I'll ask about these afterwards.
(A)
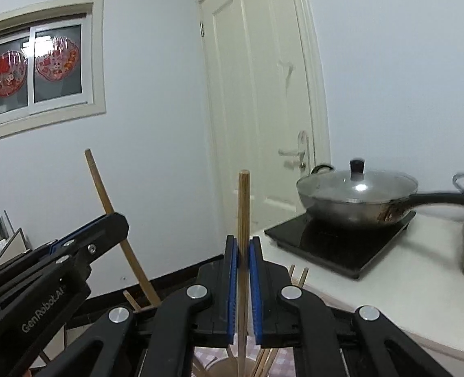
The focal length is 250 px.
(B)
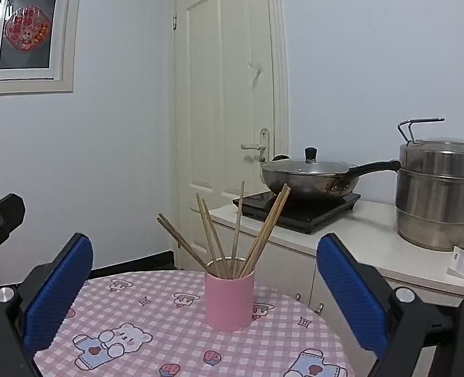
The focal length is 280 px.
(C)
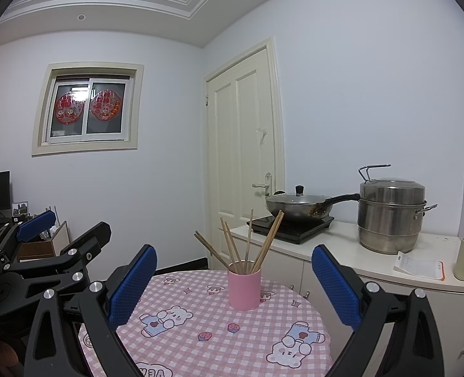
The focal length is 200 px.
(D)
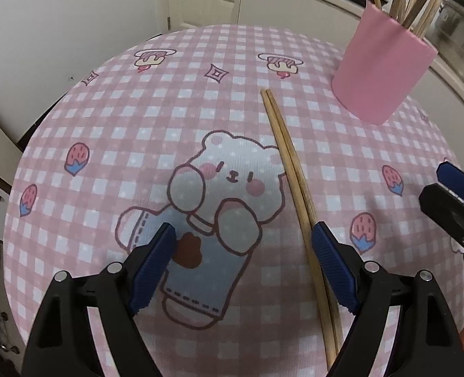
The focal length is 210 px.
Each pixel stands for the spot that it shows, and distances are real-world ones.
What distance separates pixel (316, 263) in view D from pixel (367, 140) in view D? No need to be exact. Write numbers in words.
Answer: thirteen centimetres
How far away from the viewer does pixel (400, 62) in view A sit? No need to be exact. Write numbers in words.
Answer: fifty-eight centimetres
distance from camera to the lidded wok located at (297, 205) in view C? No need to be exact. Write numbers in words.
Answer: seventy-three centimetres
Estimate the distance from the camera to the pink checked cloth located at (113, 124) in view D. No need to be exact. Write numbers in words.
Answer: fifteen centimetres
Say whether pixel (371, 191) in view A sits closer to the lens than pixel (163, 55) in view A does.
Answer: yes
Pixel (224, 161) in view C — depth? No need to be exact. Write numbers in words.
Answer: one hundred seventy-one centimetres
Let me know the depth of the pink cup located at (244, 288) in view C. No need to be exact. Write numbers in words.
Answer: forty-one centimetres
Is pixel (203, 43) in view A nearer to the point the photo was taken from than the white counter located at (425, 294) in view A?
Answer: no
